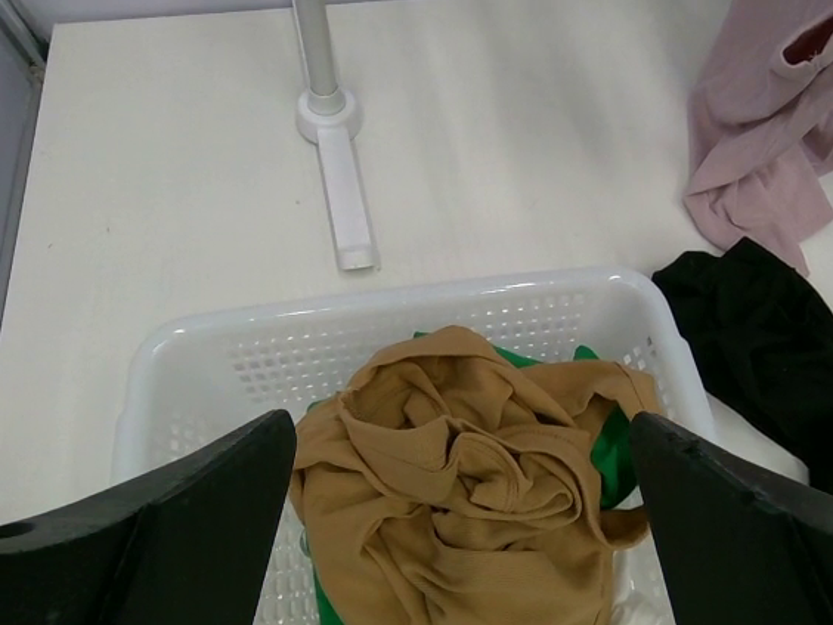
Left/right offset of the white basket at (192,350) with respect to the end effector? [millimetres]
left: 181 millimetres
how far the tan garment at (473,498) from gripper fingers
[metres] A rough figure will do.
0.17 metres
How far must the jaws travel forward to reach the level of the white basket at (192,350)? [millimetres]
158 millimetres
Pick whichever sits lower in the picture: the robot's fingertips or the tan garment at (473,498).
the tan garment at (473,498)
